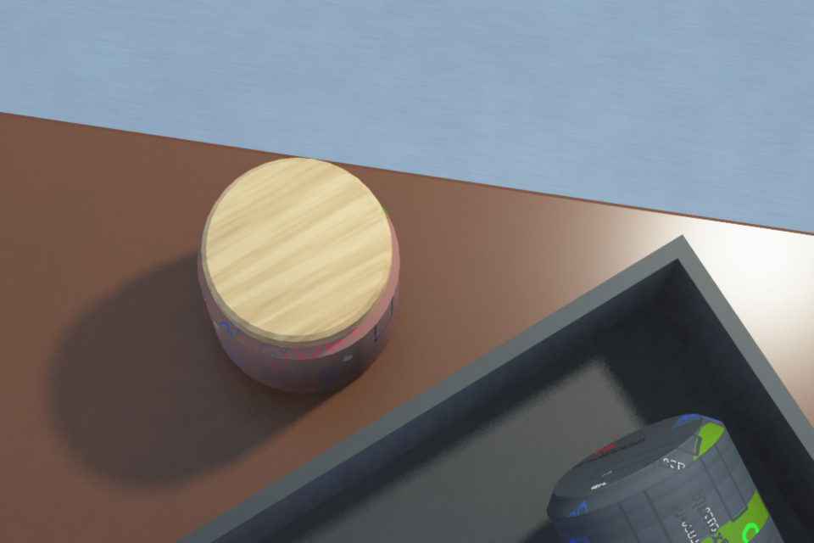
camera-to-jar at (300, 274) distance (cm): 76
measured distance point (705, 422) to point (758, 393) (cm): 4
sensor-to-point (254, 146) distance (cm): 165
distance camera to point (55, 350) (cm): 85
point (303, 150) depth value (cm): 165
depth at point (705, 422) (cm): 75
point (681, 77)–the jar at (300, 274) distance (cm): 96
point (714, 508) z-depth (cm): 73
